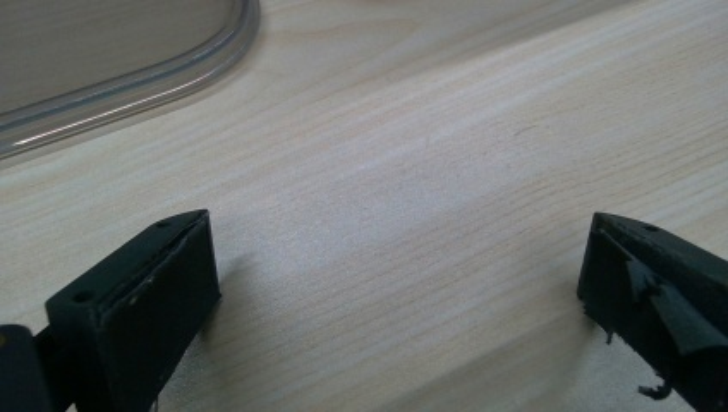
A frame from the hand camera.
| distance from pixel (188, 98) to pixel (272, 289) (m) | 0.073 |
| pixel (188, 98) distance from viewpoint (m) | 0.125 |
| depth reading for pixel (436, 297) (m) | 0.095 |
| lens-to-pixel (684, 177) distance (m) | 0.110 |
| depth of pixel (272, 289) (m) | 0.097 |
